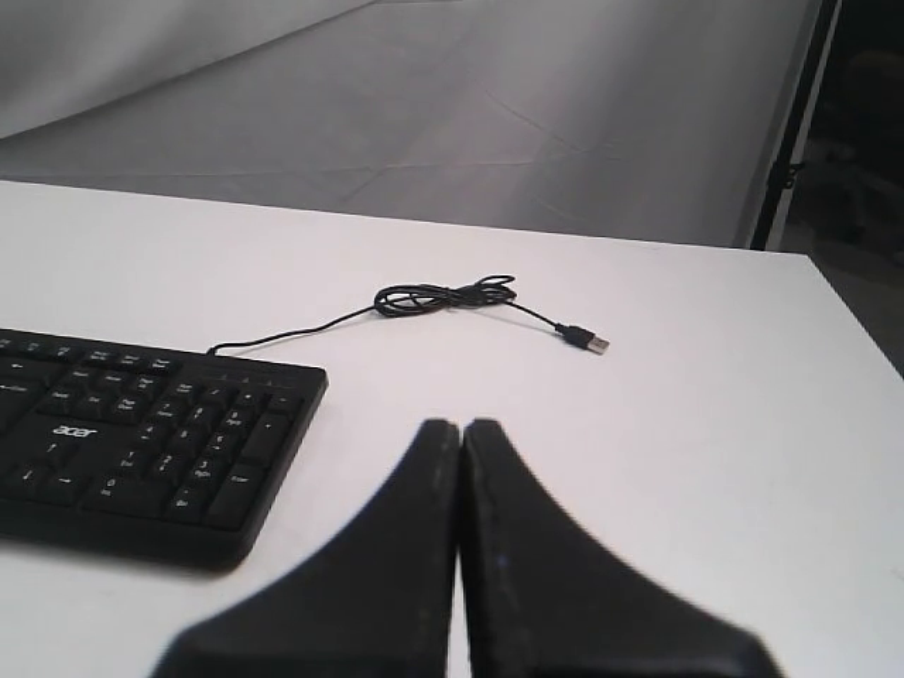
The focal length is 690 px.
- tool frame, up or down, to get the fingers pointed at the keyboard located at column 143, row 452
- down
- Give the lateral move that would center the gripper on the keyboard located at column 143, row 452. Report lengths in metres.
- left 0.157 metres
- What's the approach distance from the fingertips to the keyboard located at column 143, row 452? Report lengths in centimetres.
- 21.3 centimetres
